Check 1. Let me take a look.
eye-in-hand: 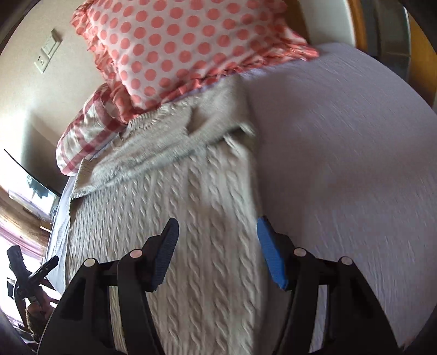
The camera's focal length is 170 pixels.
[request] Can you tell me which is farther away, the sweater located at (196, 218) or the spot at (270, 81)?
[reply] The spot at (270, 81)
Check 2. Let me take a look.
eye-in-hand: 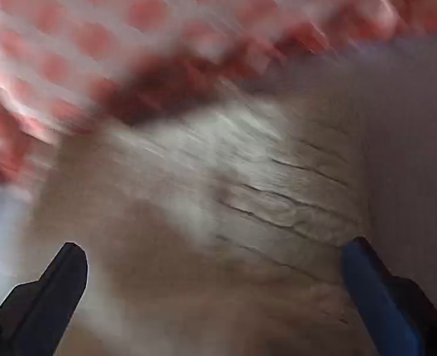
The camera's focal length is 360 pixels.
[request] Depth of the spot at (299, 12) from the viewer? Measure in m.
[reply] Around 0.228 metres
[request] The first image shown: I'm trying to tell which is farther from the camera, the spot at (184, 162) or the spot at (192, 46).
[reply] The spot at (192, 46)
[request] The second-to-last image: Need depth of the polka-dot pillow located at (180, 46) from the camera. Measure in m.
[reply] Around 0.273 metres
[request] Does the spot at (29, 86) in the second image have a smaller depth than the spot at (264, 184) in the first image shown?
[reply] Nope
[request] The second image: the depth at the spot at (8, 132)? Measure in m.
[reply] Around 0.330 metres
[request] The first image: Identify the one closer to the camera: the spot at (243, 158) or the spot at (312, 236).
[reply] The spot at (312, 236)
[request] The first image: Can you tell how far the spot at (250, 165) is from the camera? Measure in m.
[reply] Around 0.158 metres
